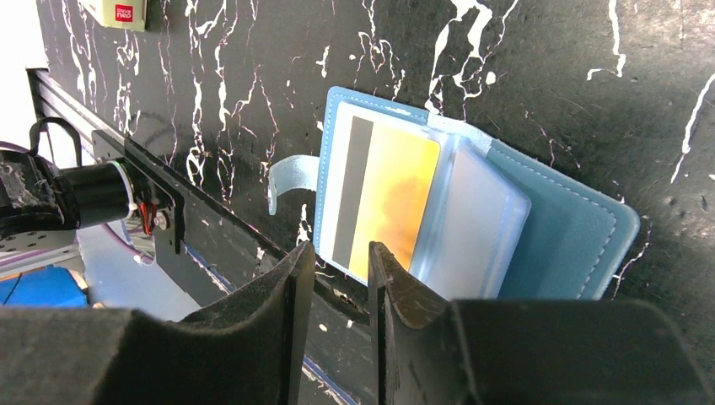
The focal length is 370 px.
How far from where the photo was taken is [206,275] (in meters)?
0.348

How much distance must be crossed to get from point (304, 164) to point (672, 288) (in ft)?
0.572

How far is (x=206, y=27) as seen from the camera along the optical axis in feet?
0.834

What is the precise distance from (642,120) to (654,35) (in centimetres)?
2.6

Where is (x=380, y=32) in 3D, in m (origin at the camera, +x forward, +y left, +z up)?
(0.171, -0.011, 0.082)

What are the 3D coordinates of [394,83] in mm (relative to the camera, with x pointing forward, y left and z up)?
(174, -17, 59)

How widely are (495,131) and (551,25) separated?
4.1 cm

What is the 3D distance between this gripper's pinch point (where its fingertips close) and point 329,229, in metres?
0.064

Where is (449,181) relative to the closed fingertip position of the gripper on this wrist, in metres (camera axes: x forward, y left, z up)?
(0.008, -0.047, 0.028)

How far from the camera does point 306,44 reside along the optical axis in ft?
0.662

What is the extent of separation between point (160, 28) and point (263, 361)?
317mm

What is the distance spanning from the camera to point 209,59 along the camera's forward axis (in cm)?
26.1

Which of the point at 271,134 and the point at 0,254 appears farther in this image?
the point at 0,254

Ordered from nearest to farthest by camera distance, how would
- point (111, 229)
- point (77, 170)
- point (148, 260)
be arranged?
1. point (77, 170)
2. point (148, 260)
3. point (111, 229)

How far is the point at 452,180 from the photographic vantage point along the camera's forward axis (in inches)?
6.06

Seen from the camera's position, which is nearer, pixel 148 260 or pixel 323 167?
pixel 323 167

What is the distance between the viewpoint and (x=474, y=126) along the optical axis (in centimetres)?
15.5

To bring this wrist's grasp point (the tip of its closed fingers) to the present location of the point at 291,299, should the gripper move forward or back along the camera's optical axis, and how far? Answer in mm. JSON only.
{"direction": "back", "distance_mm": 56}

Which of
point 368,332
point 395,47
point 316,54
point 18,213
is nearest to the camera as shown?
point 395,47

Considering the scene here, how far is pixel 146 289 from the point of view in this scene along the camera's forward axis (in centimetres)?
47.2

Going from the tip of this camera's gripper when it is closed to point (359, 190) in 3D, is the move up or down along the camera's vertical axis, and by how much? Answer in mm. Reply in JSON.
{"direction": "up", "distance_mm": 26}

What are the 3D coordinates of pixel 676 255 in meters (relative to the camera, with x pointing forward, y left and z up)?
(0.123, -0.108, -0.017)

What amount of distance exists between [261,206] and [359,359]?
4.96 inches

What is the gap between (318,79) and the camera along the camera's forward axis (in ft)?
0.663

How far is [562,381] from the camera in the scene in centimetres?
2.9

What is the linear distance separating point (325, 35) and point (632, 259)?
171 mm
